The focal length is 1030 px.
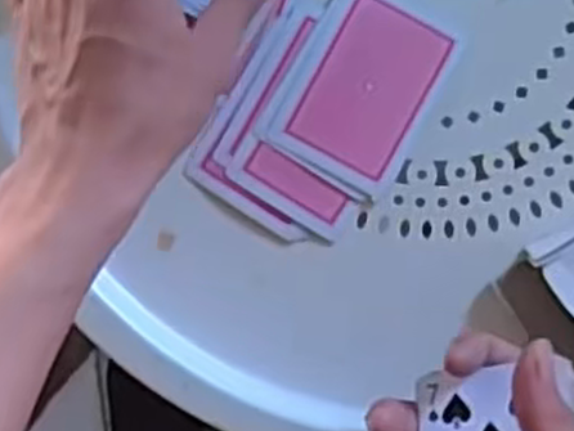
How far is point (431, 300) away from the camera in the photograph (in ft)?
1.594

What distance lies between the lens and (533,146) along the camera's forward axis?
47.4 centimetres

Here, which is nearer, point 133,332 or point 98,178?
point 98,178

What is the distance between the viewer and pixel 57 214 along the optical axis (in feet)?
1.183

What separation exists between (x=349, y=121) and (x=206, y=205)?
0.255ft

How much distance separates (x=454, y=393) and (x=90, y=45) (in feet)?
0.665

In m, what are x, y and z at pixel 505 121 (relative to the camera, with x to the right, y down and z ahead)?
(0.099, -0.043, 0.474)

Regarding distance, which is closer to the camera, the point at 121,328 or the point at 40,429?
the point at 121,328

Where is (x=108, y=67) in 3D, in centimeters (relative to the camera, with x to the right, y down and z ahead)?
(-6.7, -5.6, 38.2)

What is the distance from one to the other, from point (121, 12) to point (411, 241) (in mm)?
180

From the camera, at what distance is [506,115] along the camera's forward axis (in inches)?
18.63

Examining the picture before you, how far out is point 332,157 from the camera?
1.558 ft

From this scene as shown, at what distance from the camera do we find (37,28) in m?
0.397

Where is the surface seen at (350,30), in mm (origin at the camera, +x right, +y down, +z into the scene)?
(29, -84, 465)

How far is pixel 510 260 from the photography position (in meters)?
0.479

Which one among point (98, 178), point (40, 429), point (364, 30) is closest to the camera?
point (98, 178)

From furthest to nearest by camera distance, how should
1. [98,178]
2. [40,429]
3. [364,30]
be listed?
[40,429] → [364,30] → [98,178]

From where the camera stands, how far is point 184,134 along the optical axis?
0.397m

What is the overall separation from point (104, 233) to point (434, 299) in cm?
18.0

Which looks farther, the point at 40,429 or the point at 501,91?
the point at 40,429

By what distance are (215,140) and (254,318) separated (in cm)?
8.6

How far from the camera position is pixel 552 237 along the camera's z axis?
470 millimetres

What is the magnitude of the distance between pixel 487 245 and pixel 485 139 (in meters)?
0.048
